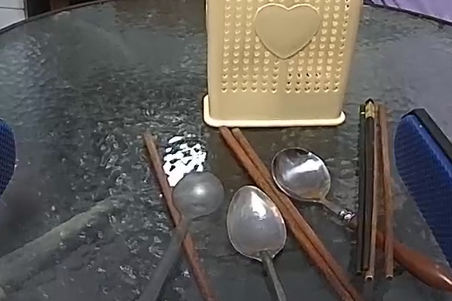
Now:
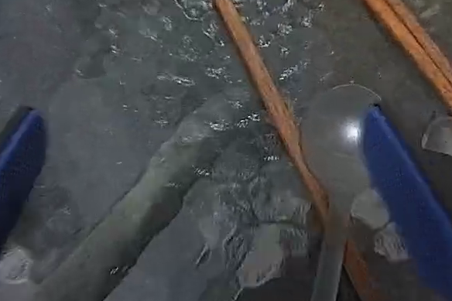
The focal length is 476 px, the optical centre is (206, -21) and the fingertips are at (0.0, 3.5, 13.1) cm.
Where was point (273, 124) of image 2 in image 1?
[162, 195]
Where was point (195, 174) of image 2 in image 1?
[108, 220]
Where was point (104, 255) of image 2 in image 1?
[34, 257]
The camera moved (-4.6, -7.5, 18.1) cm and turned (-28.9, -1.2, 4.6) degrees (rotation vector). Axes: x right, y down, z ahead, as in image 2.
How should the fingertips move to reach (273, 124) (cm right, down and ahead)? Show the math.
Same point in image 1: (162, 195)
Lens distortion: too large to triangulate
Depth ~ 18.3 cm
Right of the camera ~ 2.7 cm
Down from the camera ~ 5.8 cm
From the fingertips = (right, down, depth) - fingertips = (2.7, 5.8, 18.3) - (0.0, 3.5, 13.1) = (2.7, 2.3, 5.2) cm
Between the fingers? no
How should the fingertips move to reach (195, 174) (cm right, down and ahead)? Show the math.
Same point in image 1: (108, 220)
Lens distortion: too large to triangulate
Depth ~ 16.8 cm
Right of the camera ~ -0.4 cm
Down from the camera ~ 7.3 cm
From the fingertips = (right, down, depth) - fingertips = (-0.4, 7.3, 16.8) - (0.0, 3.5, 13.1) = (-0.4, 3.8, 3.7) cm
Between the fingers? no
